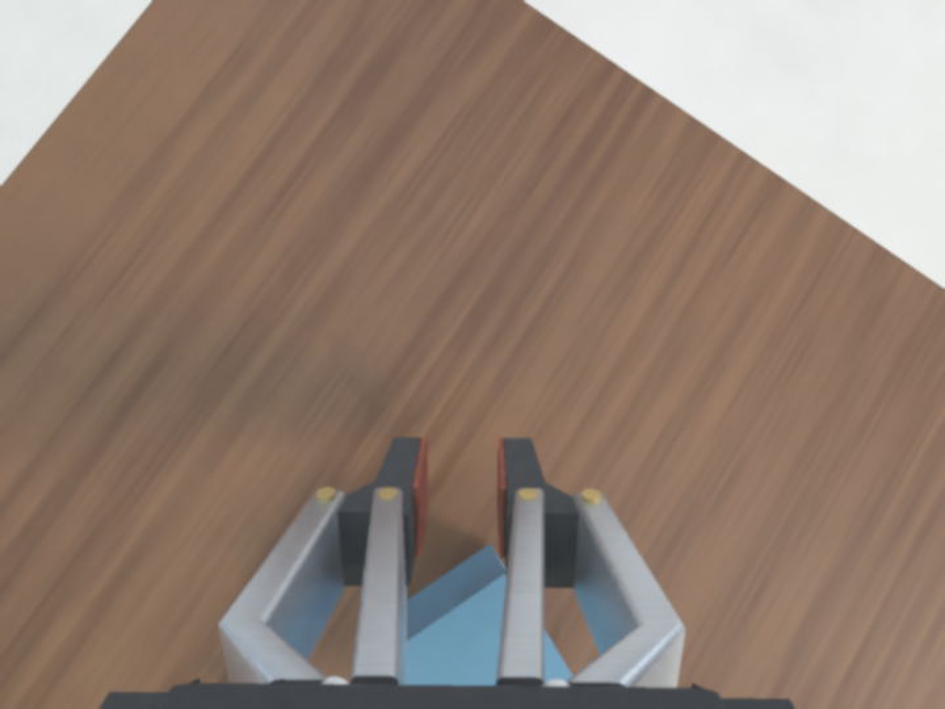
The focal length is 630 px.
left/right shift for point (x=742, y=205) (inches; positive means right) = 4.1
gripper advance to level with point (x=301, y=464) (inches) = 0.9
fingertips nearer point (x=910, y=339) or the block = block
left/right shift for point (x=301, y=464) (inches; use signs: + is right) = -2.2
EE-frame vertical error point (x=742, y=205) (inches; positive means down) = -2.6
